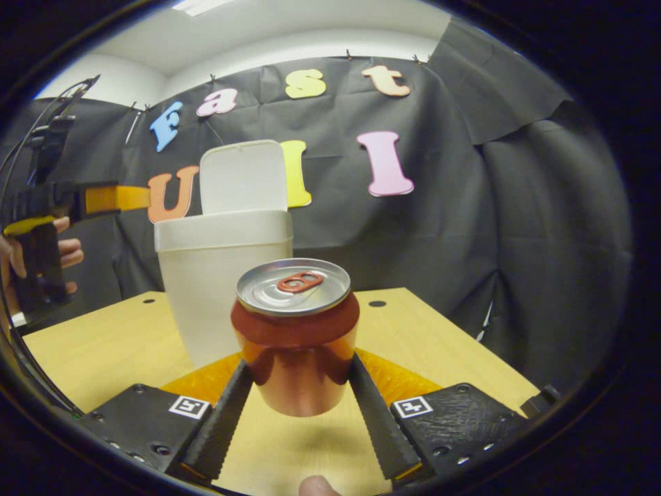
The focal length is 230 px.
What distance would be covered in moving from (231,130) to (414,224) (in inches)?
34.91

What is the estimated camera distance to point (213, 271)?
252 mm

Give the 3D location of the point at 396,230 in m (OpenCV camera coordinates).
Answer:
(0.235, -0.071, 0.758)

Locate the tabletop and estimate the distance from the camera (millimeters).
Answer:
[431,344], 371 millimeters

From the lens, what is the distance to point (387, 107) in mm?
724

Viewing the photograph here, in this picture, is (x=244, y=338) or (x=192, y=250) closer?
(x=244, y=338)

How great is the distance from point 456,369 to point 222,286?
1.303ft

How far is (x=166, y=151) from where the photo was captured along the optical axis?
794 mm

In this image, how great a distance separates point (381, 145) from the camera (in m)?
0.731

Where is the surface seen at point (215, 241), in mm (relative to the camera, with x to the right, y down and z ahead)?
(-144, -10, 249)

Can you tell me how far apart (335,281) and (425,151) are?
0.838 m

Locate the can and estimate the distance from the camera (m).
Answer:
[295, 333], 0.081 m

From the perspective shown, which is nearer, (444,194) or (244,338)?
(244,338)

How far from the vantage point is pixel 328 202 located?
77.7cm

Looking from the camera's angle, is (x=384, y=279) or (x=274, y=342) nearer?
(x=274, y=342)

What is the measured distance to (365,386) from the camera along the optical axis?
9.0 cm

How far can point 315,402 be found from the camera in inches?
3.94

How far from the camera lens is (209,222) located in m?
0.245

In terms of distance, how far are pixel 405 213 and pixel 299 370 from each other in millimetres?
747
